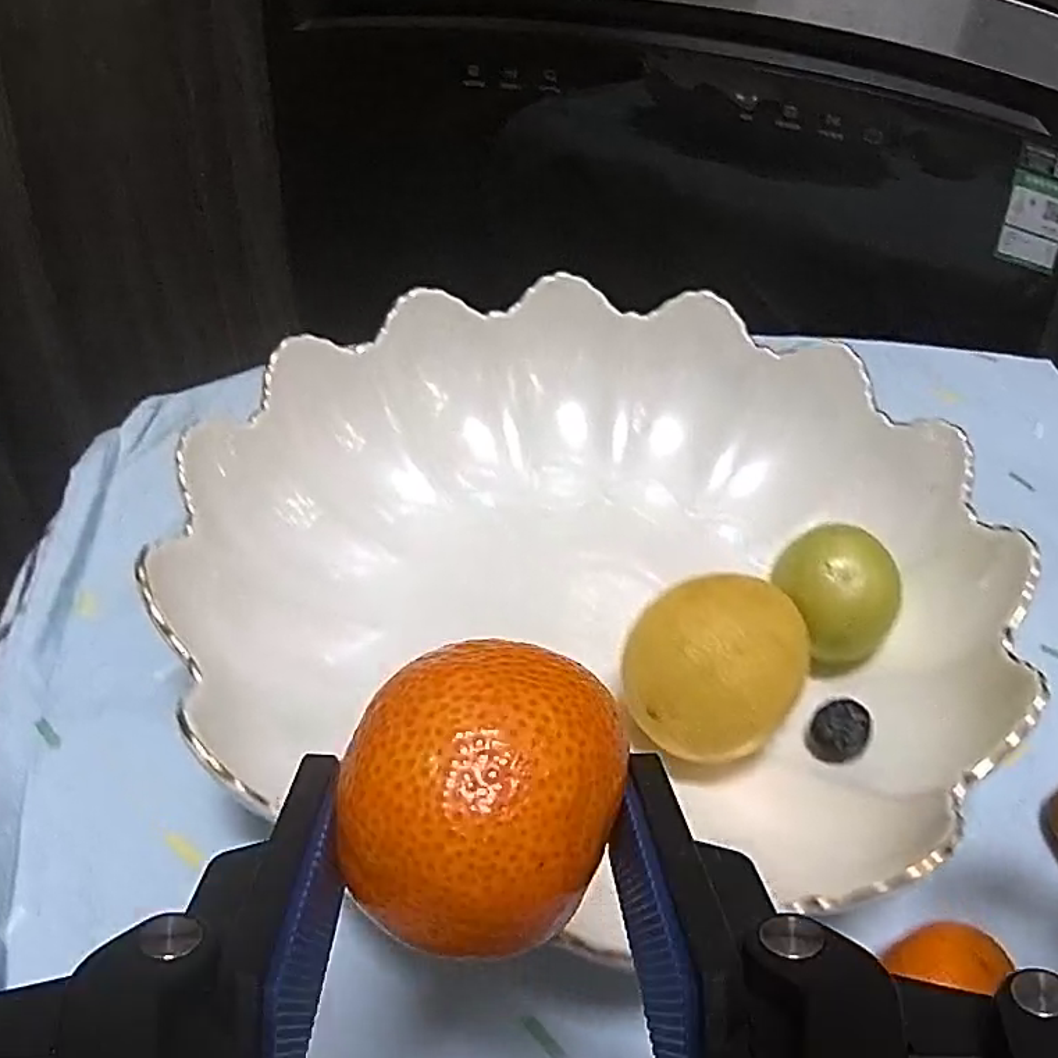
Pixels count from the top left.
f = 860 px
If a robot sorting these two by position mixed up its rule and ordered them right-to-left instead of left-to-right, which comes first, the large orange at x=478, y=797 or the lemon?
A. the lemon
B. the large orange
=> A.
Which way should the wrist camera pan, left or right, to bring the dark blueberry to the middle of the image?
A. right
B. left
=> A.
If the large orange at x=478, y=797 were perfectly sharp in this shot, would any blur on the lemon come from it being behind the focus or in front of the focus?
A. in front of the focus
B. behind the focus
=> B.
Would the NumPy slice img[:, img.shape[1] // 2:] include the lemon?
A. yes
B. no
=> A.
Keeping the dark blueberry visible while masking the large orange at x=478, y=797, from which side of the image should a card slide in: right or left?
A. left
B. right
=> A.
